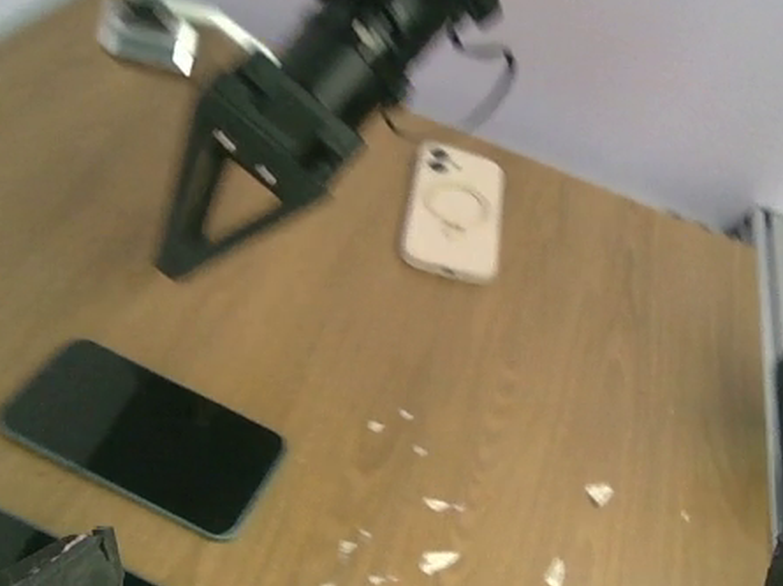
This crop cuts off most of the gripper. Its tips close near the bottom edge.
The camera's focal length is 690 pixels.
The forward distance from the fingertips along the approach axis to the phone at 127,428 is 25.0 cm.
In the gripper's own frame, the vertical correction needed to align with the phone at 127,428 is 14.5 cm down.
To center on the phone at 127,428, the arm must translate left.
